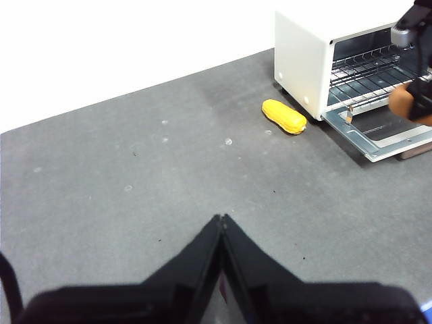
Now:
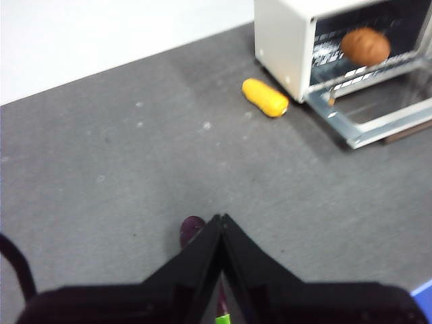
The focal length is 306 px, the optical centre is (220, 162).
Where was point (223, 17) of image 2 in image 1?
[243, 45]
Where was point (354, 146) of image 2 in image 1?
[373, 160]
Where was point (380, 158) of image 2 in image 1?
[397, 173]
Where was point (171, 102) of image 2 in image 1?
[195, 120]
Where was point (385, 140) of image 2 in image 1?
[402, 155]
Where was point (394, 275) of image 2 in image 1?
[415, 283]
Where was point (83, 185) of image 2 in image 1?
[111, 193]
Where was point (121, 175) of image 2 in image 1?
[147, 185]
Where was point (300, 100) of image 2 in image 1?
[319, 118]
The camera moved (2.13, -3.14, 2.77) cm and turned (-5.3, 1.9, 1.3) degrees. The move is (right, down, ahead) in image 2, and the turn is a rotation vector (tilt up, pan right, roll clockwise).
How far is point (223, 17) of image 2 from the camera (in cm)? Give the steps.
In image 1: (243, 45)
Lens distortion: small
Corrected for the turn = (243, 45) rotated by (5.3, -1.9, -1.3) degrees = (230, 11)
Shift in x = 230 − 223 = 7 px, too small to triangulate
Depth by eye ≈ 86.6 cm
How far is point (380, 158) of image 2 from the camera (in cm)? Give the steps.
In image 1: (397, 173)
Lens distortion: small
Corrected for the turn = (397, 173) rotated by (5.3, -1.9, -1.3) degrees = (384, 141)
Shift in y = 141 − 158 = -17 px
Pixels from centre = 141 − 162 = -21 px
Depth = (focal length × move down − pixels from centre × move ahead) / shift = (306 × (-3.14) − (-21) × 2.77) / (-17) = (-960.84 − (-58.17)) / (-17) = -902.67 / (-17) = 53.1 cm
